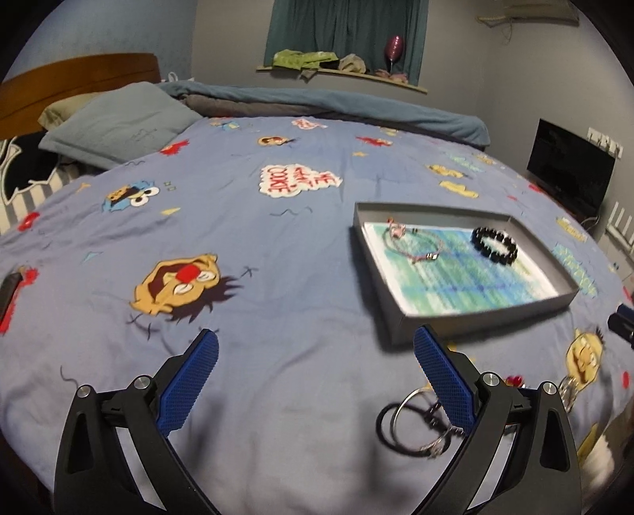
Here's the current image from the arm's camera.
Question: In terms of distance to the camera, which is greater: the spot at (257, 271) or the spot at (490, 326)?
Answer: spot at (257, 271)

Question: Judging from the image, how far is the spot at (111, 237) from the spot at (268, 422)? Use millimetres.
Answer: 320

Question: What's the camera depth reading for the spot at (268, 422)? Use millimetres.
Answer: 127

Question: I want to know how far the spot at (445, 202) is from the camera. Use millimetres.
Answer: 403

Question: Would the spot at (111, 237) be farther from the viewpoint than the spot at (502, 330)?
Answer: yes

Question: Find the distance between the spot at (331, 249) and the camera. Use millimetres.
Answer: 273

